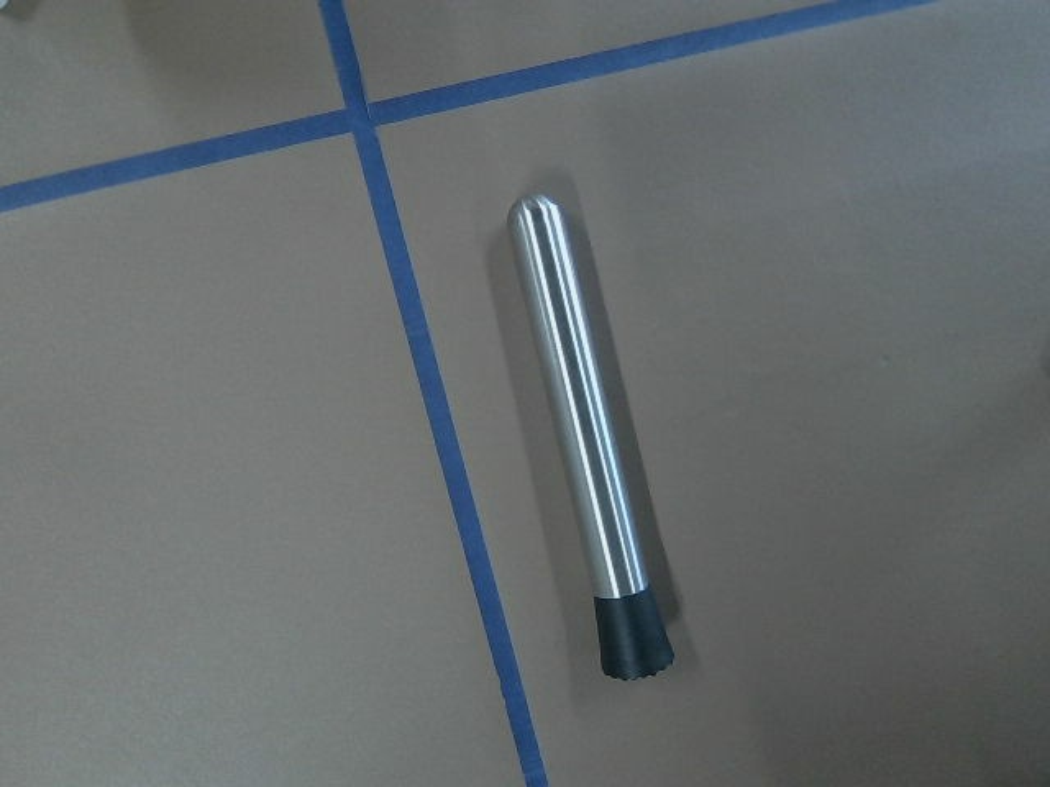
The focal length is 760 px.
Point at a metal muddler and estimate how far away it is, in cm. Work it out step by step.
Pixel: (632, 638)
Edges: (523, 199), (642, 676)
Size in pixels = √((642 - 523)² + (676 - 199)²) = 492 px
Actual size ≈ 20.7 cm
Depth = focal length × actual size / size in pixels = 760 × 20.7 / 492 = 32.0 cm
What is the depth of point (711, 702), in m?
0.355
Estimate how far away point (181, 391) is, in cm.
31.9
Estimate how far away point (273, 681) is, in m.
0.330
